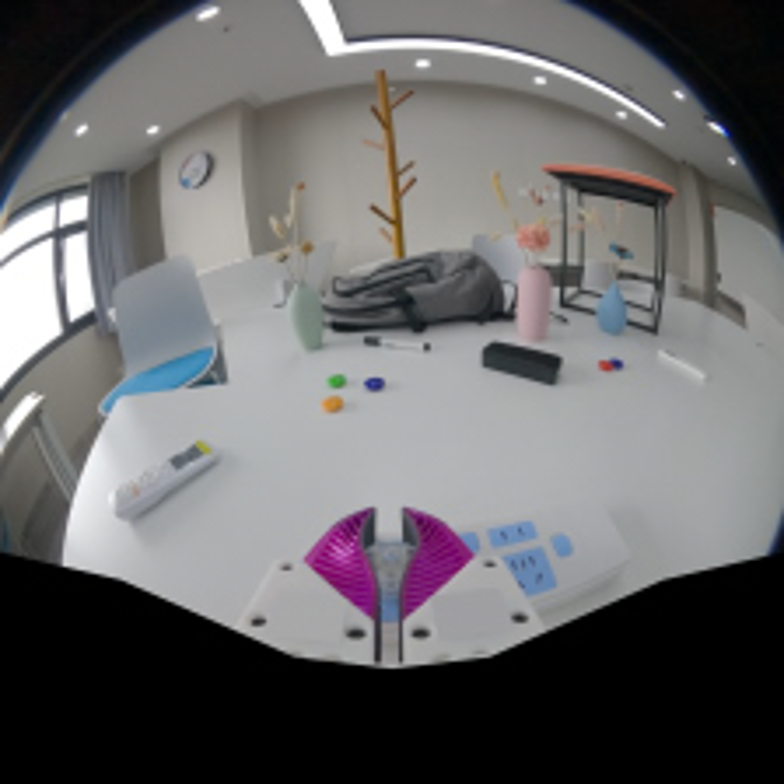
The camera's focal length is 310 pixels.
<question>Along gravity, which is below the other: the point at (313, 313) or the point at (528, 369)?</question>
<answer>The point at (528, 369).</answer>
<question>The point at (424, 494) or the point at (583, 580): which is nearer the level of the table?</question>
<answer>The point at (424, 494).</answer>
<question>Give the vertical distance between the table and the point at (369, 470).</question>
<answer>0.0 cm.</answer>
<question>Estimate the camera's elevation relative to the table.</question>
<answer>21.9 cm.</answer>
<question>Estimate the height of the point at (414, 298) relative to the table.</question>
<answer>7.7 cm.</answer>
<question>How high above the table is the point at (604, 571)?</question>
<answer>3.0 cm.</answer>
